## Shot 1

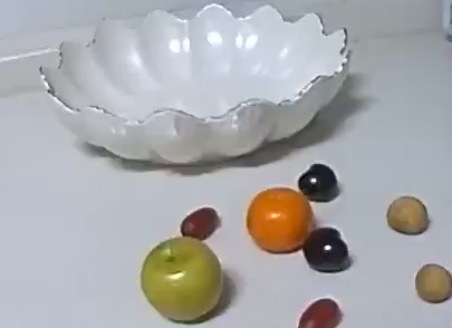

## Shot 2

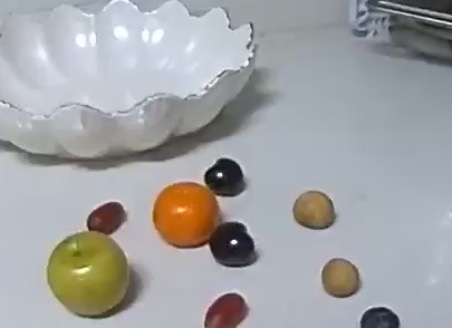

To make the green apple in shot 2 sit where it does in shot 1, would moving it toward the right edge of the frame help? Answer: yes
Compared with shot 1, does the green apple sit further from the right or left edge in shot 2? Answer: right
